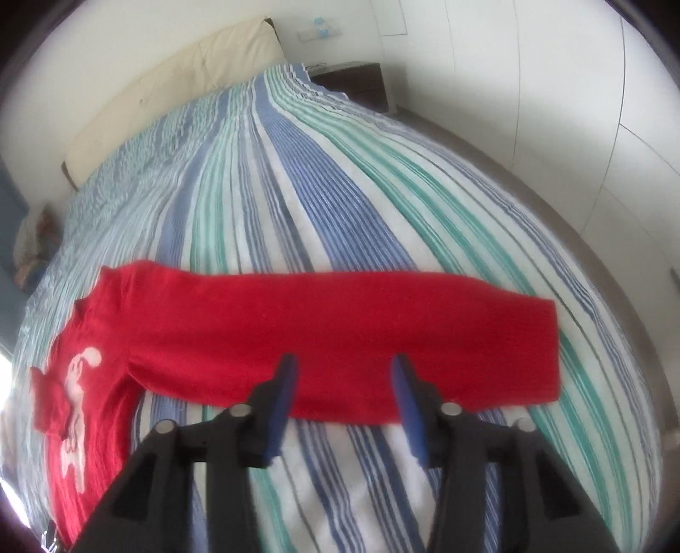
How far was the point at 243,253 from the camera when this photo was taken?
228 millimetres

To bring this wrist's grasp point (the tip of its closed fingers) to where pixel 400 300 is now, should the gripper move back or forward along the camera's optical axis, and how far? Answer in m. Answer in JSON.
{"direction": "forward", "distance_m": 0.028}

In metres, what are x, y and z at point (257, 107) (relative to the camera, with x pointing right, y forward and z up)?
(-0.280, 0.675, 0.610)

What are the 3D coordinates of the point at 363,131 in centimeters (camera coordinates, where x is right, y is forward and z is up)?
(2.7, 29.8, 21.3)

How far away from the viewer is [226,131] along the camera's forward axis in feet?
1.97

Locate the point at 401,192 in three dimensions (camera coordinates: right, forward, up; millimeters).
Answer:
(51, 209, 85)

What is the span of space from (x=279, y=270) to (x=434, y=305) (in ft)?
0.40

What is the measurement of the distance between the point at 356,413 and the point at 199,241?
25.1 centimetres

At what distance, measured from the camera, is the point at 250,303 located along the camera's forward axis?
0.19m

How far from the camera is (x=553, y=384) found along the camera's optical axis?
106mm

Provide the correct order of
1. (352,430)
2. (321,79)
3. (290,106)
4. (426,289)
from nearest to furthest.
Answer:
1. (352,430)
2. (426,289)
3. (290,106)
4. (321,79)

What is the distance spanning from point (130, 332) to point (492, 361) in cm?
32.5

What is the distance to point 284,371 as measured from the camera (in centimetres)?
10.2

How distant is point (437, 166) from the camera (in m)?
0.22

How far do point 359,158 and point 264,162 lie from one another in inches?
5.95

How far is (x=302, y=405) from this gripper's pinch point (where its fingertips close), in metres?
0.04

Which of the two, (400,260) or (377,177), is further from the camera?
(377,177)

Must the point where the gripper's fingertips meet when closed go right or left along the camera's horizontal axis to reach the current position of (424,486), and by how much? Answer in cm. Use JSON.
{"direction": "right", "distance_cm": 4.2}

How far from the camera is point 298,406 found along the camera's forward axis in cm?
14.3

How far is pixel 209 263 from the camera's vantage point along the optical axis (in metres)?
0.24

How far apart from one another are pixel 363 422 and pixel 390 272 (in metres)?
0.10

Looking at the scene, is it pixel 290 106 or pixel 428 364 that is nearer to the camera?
pixel 428 364

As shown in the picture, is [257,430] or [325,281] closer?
[257,430]

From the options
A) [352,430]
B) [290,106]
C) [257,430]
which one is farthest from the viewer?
[290,106]

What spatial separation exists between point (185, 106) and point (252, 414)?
60.46 inches

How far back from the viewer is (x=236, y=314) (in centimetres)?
18.6

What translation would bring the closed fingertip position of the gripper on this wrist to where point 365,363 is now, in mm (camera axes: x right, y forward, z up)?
(12, 17, -4)
